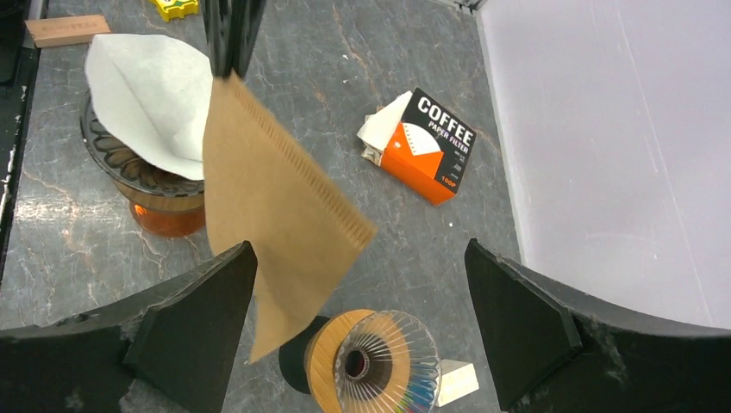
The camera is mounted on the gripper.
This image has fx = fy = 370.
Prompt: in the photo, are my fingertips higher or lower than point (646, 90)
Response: In the photo, the fingertips appear lower than point (646, 90).

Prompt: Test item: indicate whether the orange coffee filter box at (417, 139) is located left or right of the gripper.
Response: For the orange coffee filter box, it's right.

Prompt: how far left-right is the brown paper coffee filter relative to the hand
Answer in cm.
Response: Approximately 3.0 cm left.

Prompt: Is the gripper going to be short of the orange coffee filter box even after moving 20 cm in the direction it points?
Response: Yes

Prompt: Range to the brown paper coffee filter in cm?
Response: Maybe 13.8 cm.

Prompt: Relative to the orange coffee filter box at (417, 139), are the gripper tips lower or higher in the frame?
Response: The gripper tips are lower in the frame.

